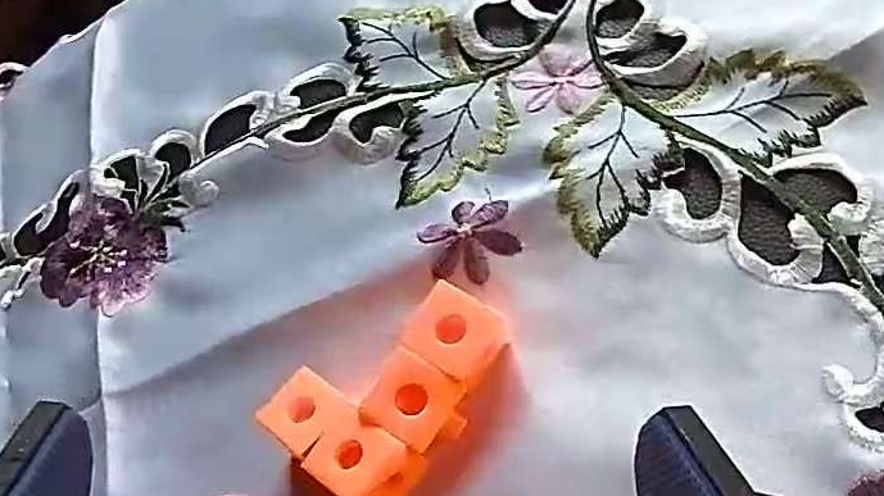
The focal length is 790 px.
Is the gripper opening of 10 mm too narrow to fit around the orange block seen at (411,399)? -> Yes.
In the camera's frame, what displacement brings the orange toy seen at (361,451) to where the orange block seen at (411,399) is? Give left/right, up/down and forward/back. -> Right 12 mm, up 13 mm, forward 1 mm.
